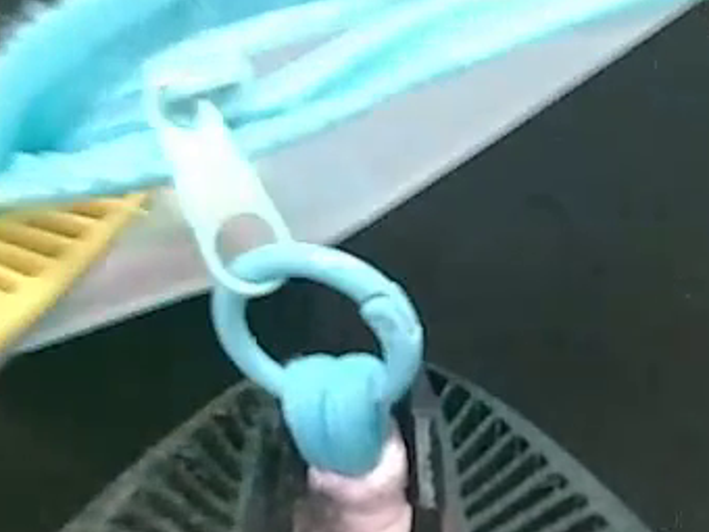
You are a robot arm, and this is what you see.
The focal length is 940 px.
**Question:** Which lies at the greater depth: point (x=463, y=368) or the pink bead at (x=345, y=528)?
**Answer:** Point (x=463, y=368).

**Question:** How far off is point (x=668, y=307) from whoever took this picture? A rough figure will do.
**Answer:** 38cm.

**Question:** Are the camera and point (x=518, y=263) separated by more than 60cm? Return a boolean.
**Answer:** False

